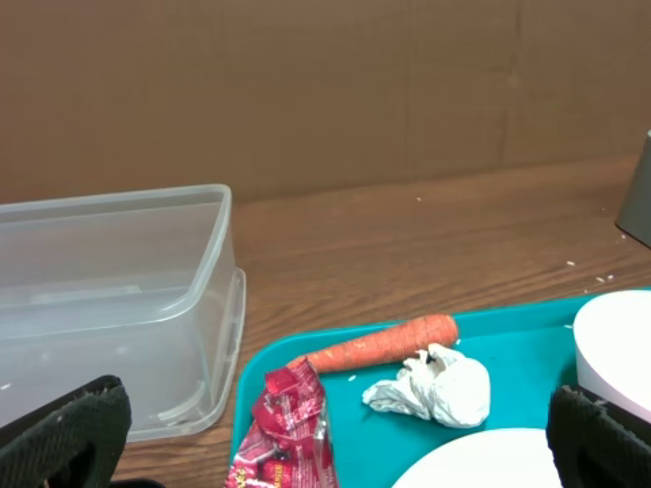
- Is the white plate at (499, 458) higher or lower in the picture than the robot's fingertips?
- lower
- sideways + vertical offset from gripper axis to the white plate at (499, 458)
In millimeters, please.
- 89 millimetres to the right / 141 millimetres down
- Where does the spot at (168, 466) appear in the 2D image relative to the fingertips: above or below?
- below
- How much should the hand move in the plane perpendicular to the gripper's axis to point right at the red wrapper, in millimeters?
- 31 millimetres to the left / 142 millimetres down
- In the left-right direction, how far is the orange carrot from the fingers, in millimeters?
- 37 millimetres to the right
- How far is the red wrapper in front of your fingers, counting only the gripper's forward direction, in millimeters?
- 95 millimetres
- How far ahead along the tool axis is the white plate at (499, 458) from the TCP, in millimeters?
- 95 millimetres
